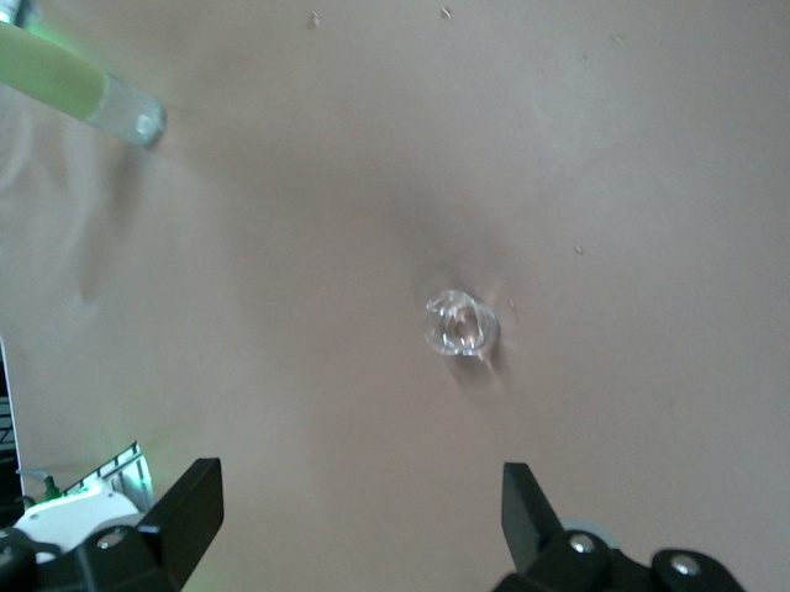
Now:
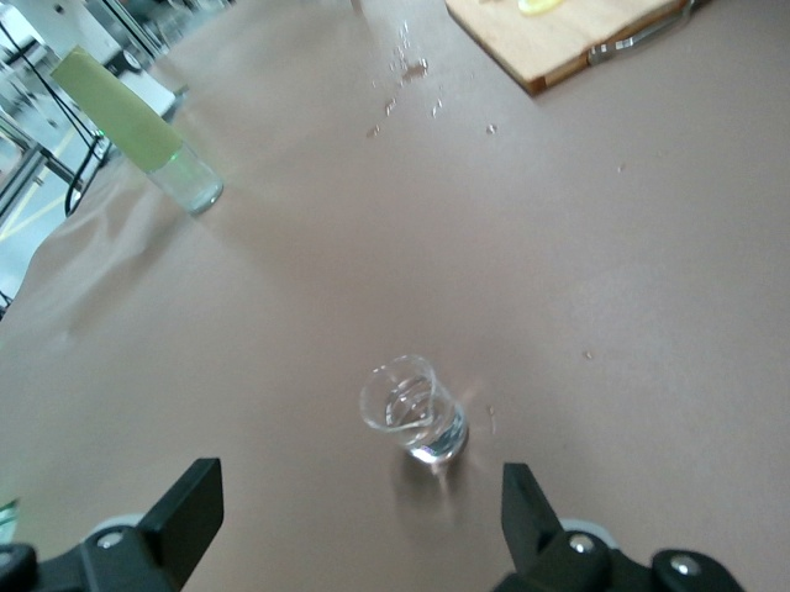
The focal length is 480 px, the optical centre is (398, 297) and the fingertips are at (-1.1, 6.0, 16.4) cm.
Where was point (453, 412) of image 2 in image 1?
[487, 316]
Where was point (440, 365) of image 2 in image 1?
[462, 276]
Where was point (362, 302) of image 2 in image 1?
[372, 226]
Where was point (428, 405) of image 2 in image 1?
[477, 323]
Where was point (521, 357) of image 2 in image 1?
[526, 258]
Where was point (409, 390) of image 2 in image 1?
[457, 312]
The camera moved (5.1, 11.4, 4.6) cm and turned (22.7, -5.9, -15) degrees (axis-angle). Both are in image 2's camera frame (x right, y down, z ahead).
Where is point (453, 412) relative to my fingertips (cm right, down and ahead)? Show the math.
Match in image 1: (487, 316)
Lens distortion: small
Corrected for the turn = (487, 316) rotated by (-22.7, 5.9, 15) degrees = (516, 556)
Disparity in y = 556 - 412 = 144 px
Pixels from centre = 556 - 297 = 259 px
Depth = (focal length * move down - pixels from centre * move ahead) / disparity = (480 * 11.4 - 259 * 4.6) / 144 = (5472 - 1191.4) / 144 = 4280.6 / 144 = 29.7 cm
Right of the camera = (x - centre x) * depth / focal length = (453 - 398) * 29.7 / 480 = 3.4 cm
Down from the camera = (y - centre y) * depth / focal length = (412 - 297) * 29.7 / 480 = 7.1 cm
Offset = (right, down, depth) - fingertips = (3.4, 7.1, 29.7) - (-1.1, 6.0, 16.4) = (4.5, 1.1, 13.3) cm
Between the fingers? no
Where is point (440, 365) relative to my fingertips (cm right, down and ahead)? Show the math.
Match in image 1: (462, 276)
Lens distortion: small
Corrected for the turn = (462, 276) rotated by (-22.7, 5.9, 15) degrees = (497, 500)
Disparity in y = 500 - 365 = 135 px
Pixels from centre = 500 - 297 = 203 px
Depth = (focal length * move down - pixels from centre * move ahead) / disparity = (480 * 11.4 - 203 * 4.6) / 135 = (5472 - 933.8) / 135 = 4538.2 / 135 = 33.6 cm
Right of the camera = (x - centre x) * depth / focal length = (440 - 398) * 33.6 / 480 = 2.9 cm
Down from the camera = (y - centre y) * depth / focal length = (365 - 297) * 33.6 / 480 = 4.8 cm
Offset = (right, down, depth) - fingertips = (2.9, 4.8, 33.6) - (-1.1, 6.0, 16.4) = (4.0, -1.2, 17.2) cm
Between the fingers? no
